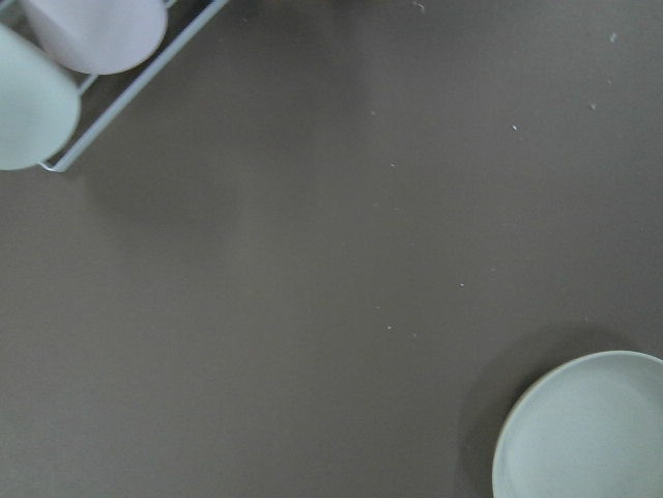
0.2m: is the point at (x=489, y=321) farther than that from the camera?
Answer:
yes
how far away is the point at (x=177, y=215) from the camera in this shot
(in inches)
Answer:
approx. 14.0in
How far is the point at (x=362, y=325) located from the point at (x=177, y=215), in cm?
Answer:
approx. 16.3cm
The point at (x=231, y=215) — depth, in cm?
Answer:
approx. 35.9cm
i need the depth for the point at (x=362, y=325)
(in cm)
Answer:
approx. 38.1cm
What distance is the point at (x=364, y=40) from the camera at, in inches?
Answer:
approx. 14.1in
